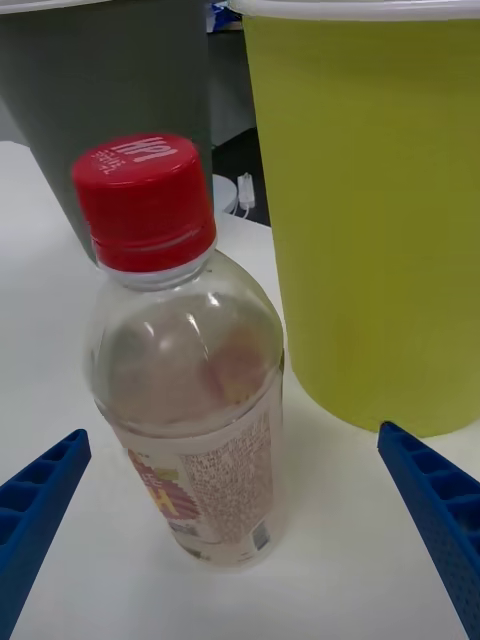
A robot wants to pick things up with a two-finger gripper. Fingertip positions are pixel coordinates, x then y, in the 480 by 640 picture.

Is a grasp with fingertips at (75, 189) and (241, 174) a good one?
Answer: No

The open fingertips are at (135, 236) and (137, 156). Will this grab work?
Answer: No

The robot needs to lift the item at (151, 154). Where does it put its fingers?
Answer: [[52, 299], [276, 264]]

